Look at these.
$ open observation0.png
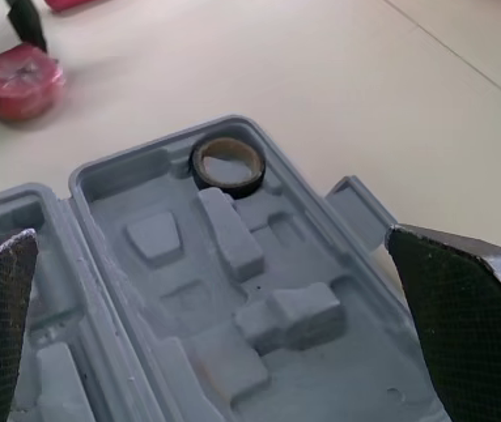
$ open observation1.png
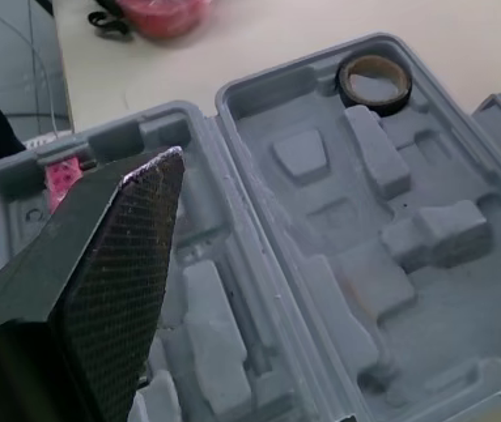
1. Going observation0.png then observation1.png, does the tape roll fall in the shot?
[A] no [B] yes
A
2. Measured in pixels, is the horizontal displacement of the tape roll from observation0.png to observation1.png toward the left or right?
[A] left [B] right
B
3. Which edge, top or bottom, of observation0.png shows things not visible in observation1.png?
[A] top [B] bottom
A
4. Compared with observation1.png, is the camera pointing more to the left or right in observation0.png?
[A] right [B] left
A
